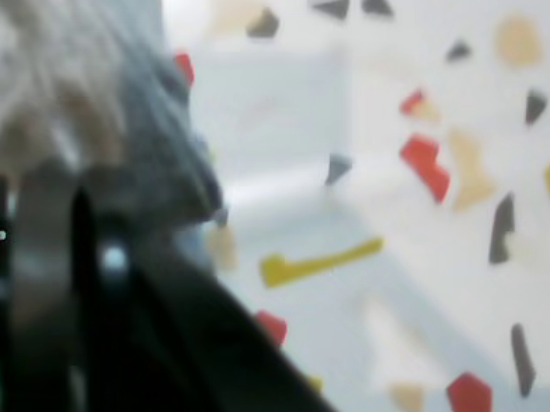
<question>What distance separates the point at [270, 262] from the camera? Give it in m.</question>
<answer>0.200 metres</answer>
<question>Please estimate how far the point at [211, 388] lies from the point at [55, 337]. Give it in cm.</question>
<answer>2.3 centimetres</answer>
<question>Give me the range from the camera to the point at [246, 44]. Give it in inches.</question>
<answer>8.1 inches</answer>
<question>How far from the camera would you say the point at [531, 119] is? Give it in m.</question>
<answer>0.232 metres</answer>
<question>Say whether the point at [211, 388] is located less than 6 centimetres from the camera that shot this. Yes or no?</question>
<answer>no</answer>
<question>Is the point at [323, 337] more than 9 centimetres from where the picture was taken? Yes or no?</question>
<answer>yes</answer>
